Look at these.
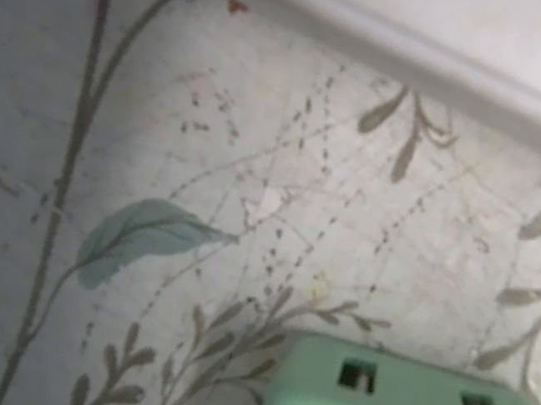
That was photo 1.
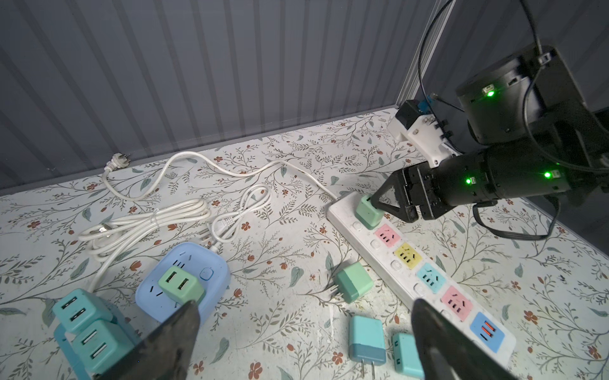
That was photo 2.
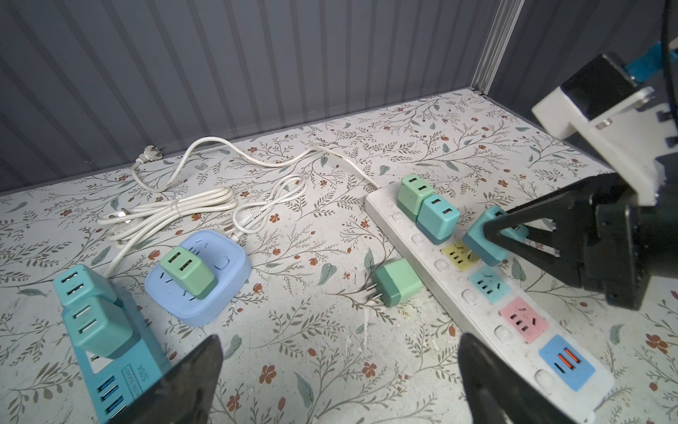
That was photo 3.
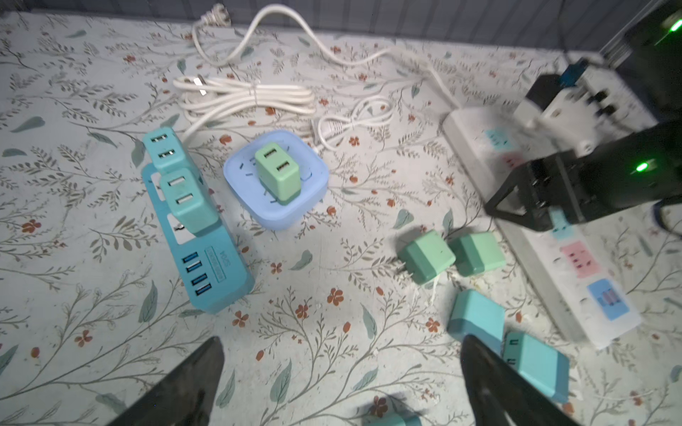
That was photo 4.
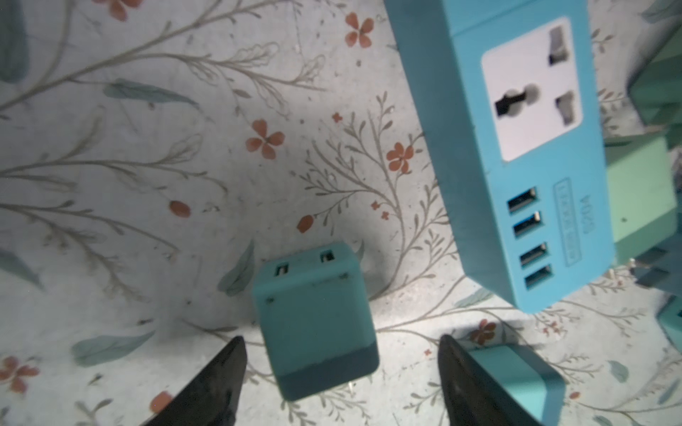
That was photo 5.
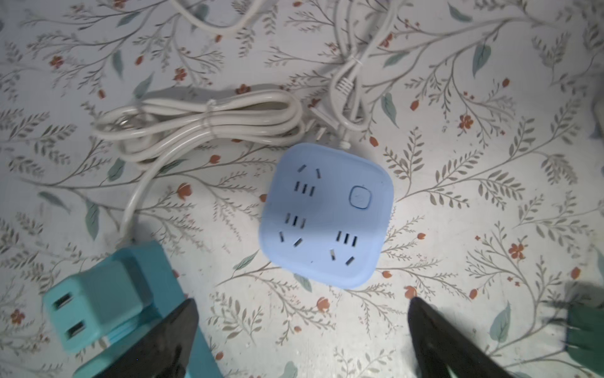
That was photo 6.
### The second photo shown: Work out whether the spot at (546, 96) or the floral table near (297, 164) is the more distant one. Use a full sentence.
When the spot at (546, 96) and the floral table near (297, 164) are compared by camera distance, the farther is the floral table near (297, 164).

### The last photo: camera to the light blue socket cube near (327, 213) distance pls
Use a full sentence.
From the lens, the light blue socket cube near (327, 213) is about 16.9 centimetres away.

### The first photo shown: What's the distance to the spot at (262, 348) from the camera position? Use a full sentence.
The estimated depth of the spot at (262, 348) from the camera is 9.5 centimetres.

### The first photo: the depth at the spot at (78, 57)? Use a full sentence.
Relative to the camera, the spot at (78, 57) sits at a depth of 9.7 centimetres.

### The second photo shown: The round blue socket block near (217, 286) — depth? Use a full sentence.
The round blue socket block near (217, 286) sits 29.5 centimetres from the camera.

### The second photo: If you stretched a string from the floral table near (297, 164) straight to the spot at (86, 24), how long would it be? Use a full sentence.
The segment joining the floral table near (297, 164) and the spot at (86, 24) has a length of 41.8 centimetres.

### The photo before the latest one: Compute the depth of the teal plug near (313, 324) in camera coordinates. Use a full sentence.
In camera coordinates, the teal plug near (313, 324) has a depth of 8.7 centimetres.

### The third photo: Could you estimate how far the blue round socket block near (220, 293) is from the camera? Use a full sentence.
The camera depth at the blue round socket block near (220, 293) is 27.3 centimetres.

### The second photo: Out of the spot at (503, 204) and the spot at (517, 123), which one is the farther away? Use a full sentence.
Ranking the spot at (503, 204) and the spot at (517, 123) by depth, the farther comes out as the spot at (503, 204).

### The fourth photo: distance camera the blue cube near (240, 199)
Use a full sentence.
The blue cube near (240, 199) sits 25.8 centimetres from the camera.

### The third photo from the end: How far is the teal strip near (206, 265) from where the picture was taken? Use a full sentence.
The camera depth at the teal strip near (206, 265) is 21.6 centimetres.

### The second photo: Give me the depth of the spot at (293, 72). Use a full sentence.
In camera coordinates, the spot at (293, 72) has a depth of 54.8 centimetres.

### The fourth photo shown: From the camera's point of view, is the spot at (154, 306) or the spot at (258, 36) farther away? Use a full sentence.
Between the spot at (154, 306) and the spot at (258, 36), the one that lies farther from the camera is the spot at (258, 36).

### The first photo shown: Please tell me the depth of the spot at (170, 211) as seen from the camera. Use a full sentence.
As far as I can tell, the spot at (170, 211) is 9.6 centimetres from the camera.

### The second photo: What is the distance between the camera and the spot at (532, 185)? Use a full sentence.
The estimated depth of the spot at (532, 185) from the camera is 19.8 centimetres.

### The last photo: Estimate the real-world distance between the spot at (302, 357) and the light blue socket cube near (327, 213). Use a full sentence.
Measured in 3D, the distance from the spot at (302, 357) to the light blue socket cube near (327, 213) is 12.5 centimetres.

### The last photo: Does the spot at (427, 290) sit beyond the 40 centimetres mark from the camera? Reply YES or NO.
NO

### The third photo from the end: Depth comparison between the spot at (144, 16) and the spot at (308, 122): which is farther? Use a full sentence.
For the spot at (144, 16) versus the spot at (308, 122), the deeper object is the spot at (144, 16).

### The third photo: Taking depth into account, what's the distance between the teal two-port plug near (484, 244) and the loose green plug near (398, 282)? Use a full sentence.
The vector from the teal two-port plug near (484, 244) to the loose green plug near (398, 282) has a length of 9.9 centimetres.

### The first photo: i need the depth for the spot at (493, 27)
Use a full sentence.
The spot at (493, 27) appears at a camera distance of 5.5 centimetres.

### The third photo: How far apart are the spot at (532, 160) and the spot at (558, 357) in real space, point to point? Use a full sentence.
Taking depth into account, the spot at (532, 160) and the spot at (558, 357) are 36.6 centimetres apart.

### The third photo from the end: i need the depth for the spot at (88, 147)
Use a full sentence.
From where the picture was taken, the spot at (88, 147) is about 28.3 centimetres away.

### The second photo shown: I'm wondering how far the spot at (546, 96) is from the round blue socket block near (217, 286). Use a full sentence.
Measured point to point, the round blue socket block near (217, 286) and the spot at (546, 96) are 39.2 centimetres apart.

